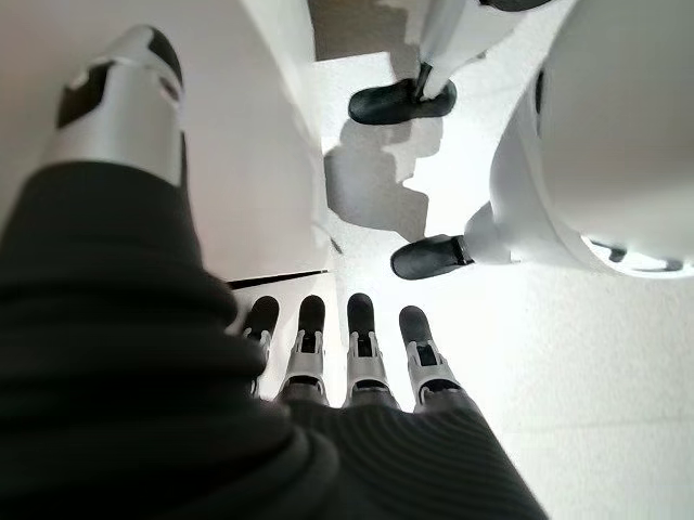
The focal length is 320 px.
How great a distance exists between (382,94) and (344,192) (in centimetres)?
17.7

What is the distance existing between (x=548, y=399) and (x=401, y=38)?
659mm

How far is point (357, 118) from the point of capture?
559 mm

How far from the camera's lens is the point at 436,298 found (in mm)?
541

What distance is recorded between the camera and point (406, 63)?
1.842ft

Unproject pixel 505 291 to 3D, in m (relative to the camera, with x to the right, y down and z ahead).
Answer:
(0.311, 0.048, 0.537)

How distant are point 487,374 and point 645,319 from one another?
27.6cm

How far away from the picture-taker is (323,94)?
22.35 inches

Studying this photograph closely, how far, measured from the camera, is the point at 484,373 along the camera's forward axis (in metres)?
0.531

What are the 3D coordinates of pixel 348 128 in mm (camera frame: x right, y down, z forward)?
(50, -237, 562)

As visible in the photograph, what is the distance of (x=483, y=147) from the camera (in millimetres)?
546

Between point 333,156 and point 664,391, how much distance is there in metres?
0.672

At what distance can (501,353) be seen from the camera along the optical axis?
0.531 metres

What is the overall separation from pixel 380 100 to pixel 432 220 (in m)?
0.223

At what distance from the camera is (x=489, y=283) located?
0.539m

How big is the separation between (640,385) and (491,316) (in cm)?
26.2

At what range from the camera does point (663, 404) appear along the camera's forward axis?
1.670ft

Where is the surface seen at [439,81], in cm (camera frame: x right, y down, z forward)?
(17.8, -27.0, 47.6)
